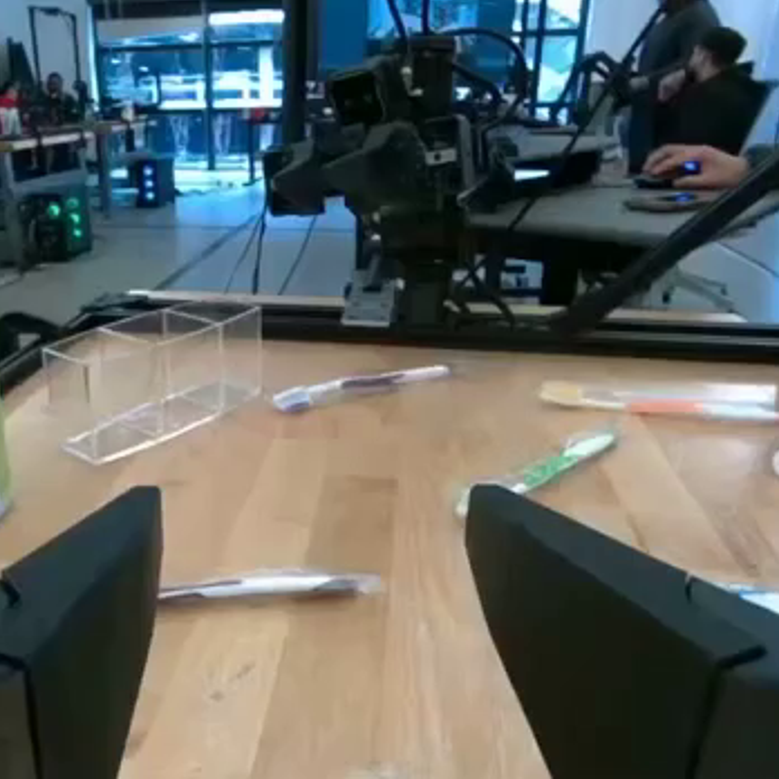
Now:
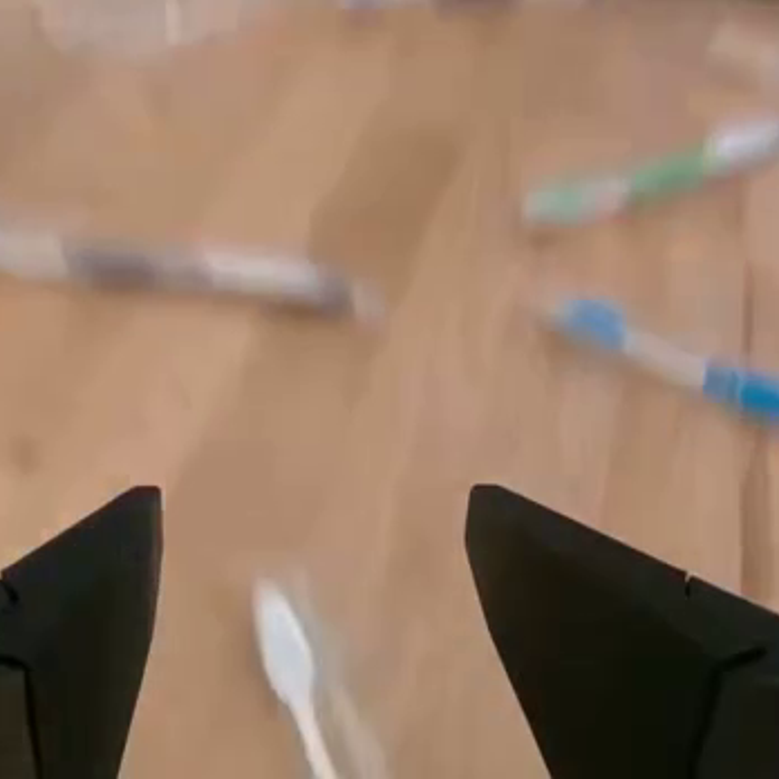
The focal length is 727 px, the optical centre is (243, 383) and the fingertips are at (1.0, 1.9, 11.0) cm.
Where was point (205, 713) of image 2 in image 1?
out of view
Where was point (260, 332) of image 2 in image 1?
[296, 615]
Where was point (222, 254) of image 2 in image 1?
[250, 572]
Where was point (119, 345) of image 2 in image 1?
[188, 647]
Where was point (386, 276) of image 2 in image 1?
[370, 564]
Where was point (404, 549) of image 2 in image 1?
[459, 744]
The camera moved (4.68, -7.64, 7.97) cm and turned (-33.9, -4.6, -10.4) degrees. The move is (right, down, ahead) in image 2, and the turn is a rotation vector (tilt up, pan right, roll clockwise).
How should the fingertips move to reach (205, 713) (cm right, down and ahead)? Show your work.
In image 1: out of view, so can't triangulate
Depth ≈ 20.1 cm
Right of the camera = (x - centre x) · depth / focal length = (205 - 243) · 20.1 / 727 = -1.1 cm
Down from the camera = (y - centre y) · depth / focal length = (713 - 383) · 20.1 / 727 = 9.1 cm
From the fingertips = (right, down, depth) - fingertips = (-1.1, 9.1, 20.1) - (1.0, 1.9, 11.0) = (-2.1, 7.2, 9.1) cm
Between the fingers? no
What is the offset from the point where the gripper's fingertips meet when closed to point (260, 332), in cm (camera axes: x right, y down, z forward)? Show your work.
In image 1: (296, 615)
Lens distortion: small
Without the rotation = (296, 615) rotated by (33.9, 4.6, 10.4) degrees = (353, 186)
Disparity in y = 186 - 332 = -146 px
Pixels from centre = 186 - 383 = -197 px
Depth = (focal length · move down - pixels from centre · move ahead) / disparity = (727 · (-7.64) - (-197) · 7.97) / (-146) = (-5554.28 - (-1570.09)) / (-146) = -3984.19 / (-146) = 27.3 cm
Right of the camera = (x - centre x) · depth / focal length = (260 - 243) · 27.3 / 727 = 0.6 cm
Down from the camera = (y - centre y) · depth / focal length = (332 - 383) · 27.3 / 727 = -1.9 cm
From the fingertips = (right, down, depth) - fingertips = (0.6, -1.9, 27.3) - (1.0, 1.9, 11.0) = (-0.4, -3.8, 16.3) cm
Between the fingers? no
